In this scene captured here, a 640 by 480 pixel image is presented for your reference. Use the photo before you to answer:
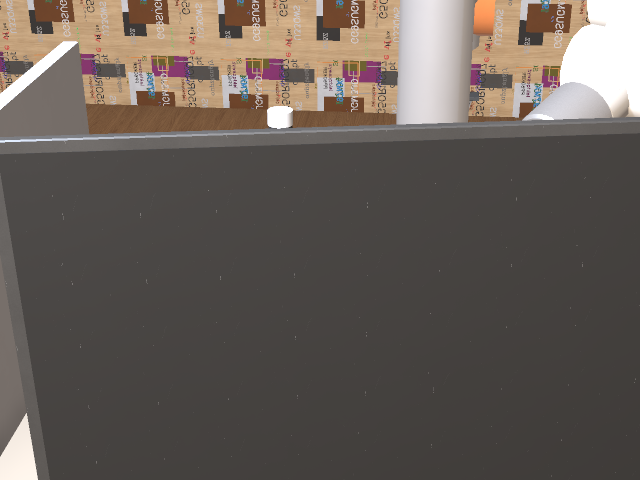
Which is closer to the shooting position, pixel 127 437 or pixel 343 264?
pixel 343 264

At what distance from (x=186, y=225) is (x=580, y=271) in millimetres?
279

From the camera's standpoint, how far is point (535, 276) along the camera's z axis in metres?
0.723

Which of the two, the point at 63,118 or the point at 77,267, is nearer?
the point at 77,267

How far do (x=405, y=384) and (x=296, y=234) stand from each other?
0.490 ft

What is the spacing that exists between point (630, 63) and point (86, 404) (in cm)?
60.5

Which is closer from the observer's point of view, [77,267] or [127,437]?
[77,267]

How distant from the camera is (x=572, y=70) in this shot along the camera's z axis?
102.8 centimetres

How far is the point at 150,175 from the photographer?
0.670 metres

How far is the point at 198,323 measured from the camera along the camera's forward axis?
2.370 feet

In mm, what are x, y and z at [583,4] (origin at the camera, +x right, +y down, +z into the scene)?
(946, -845, 3655)

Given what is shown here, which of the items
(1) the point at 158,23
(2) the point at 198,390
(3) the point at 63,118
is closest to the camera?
(2) the point at 198,390

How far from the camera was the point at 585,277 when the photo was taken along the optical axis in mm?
726

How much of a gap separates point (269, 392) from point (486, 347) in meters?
0.163

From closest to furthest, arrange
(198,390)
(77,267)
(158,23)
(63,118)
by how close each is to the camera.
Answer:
(77,267) < (198,390) < (63,118) < (158,23)

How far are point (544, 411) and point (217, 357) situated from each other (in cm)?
25.3

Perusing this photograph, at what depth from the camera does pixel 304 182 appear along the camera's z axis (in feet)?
2.229

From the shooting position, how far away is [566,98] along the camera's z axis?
96.8cm

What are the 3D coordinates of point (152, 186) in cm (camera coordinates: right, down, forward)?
(-11.1, -3.5, 67.4)

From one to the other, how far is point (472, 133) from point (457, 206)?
0.053m

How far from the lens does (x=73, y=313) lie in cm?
71.2

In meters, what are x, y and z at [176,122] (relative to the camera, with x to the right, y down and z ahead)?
(-0.544, -0.445, 3.859)

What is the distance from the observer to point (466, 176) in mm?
685
